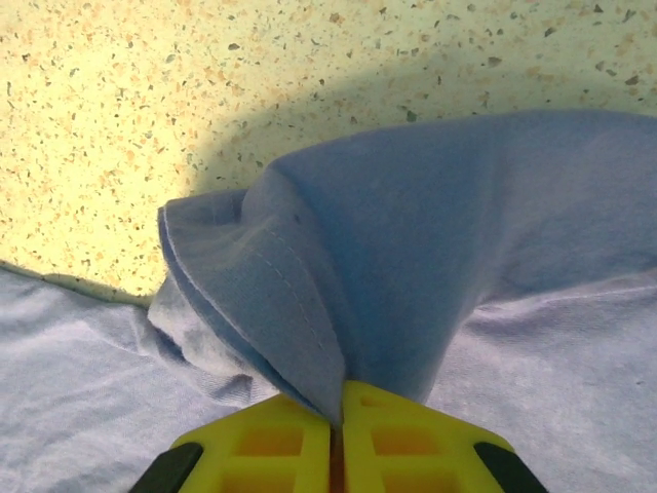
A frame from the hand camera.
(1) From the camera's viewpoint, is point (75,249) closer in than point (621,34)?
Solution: No.
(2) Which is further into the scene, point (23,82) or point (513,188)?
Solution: point (23,82)
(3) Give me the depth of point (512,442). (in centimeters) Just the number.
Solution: 13.1
